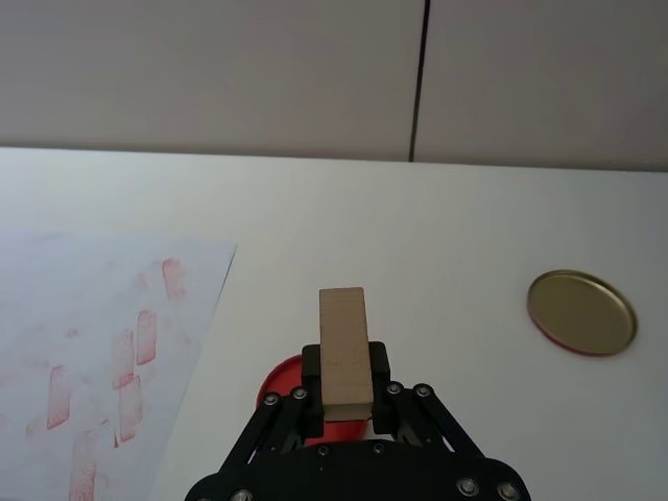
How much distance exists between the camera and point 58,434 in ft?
0.789

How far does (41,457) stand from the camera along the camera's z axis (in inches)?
9.15

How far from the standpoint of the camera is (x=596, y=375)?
249 mm

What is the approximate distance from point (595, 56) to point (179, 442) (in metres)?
0.396

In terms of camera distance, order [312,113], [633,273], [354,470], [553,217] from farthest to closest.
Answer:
[312,113] → [553,217] → [633,273] → [354,470]

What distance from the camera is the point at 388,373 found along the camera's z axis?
0.530 ft

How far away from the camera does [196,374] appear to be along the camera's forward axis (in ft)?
0.863

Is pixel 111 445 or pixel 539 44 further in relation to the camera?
pixel 539 44

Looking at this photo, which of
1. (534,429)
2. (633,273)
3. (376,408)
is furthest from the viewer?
(633,273)

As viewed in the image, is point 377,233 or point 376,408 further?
point 377,233

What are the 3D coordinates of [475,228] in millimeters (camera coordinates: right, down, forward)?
(117, -19, 335)

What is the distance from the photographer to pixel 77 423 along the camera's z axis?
244 millimetres

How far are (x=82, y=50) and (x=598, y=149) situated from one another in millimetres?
474

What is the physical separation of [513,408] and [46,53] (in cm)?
47.9

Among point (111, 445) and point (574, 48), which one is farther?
point (574, 48)

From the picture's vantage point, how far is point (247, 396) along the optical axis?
0.252m

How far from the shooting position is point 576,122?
1.156 ft

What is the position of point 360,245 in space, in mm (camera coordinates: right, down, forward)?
(23, -4, 330)

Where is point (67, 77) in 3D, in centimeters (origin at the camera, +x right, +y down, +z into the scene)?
(-25.4, -16.6, 39.0)

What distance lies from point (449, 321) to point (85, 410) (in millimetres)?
239

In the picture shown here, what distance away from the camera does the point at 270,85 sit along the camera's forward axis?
367mm

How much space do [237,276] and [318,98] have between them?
17.6 centimetres

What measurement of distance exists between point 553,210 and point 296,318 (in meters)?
0.232
